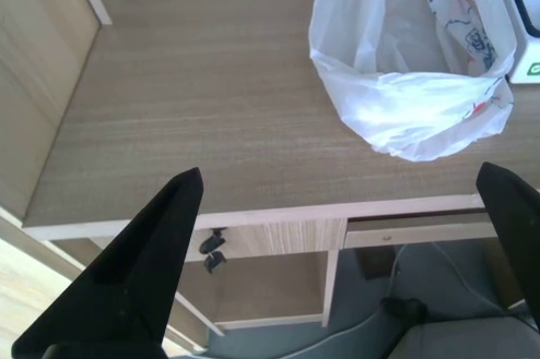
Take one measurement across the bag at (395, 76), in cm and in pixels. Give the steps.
Real size ≈ 18.1 cm
Opposite edges: (318, 76), (505, 76)
Size in the image = 505 − 318 = 187 px
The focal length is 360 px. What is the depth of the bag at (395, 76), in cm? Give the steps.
Depth = focal length × real size ÷ size in the image = 360 × 18.1 ÷ 187 = 34.8 cm
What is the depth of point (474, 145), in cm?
39.5
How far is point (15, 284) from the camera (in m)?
0.42
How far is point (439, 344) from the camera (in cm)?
91.4
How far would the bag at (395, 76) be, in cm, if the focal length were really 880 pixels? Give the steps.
Depth = focal length × real size ÷ size in the image = 880 × 18.1 ÷ 187 = 85.2 cm
